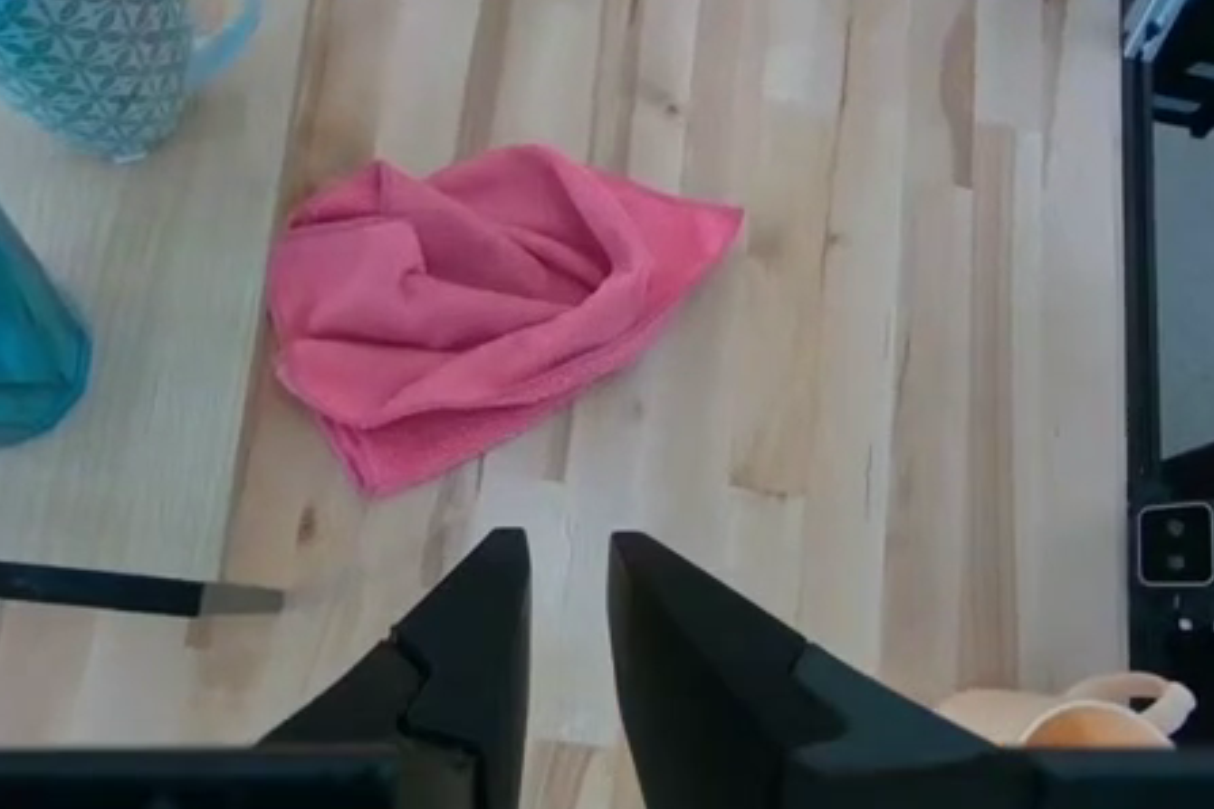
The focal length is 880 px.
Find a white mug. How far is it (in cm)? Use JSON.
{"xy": [61, 25], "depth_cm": 24.2}
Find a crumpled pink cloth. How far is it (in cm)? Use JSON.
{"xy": [484, 310], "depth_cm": 45.0}
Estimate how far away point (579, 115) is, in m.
0.51
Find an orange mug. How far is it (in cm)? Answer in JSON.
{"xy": [1084, 712], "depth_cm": 37.9}
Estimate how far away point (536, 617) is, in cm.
45.0
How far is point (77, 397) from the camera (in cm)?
30.4
